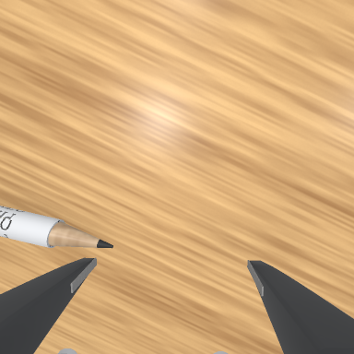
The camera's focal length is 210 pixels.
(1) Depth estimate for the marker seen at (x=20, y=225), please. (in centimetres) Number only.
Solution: 12.0
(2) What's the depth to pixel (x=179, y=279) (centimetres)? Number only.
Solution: 13.0
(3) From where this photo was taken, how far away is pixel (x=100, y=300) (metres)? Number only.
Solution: 0.138
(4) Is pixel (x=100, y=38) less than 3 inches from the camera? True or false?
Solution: False.
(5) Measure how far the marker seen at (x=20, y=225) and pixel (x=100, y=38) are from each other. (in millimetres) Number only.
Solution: 109
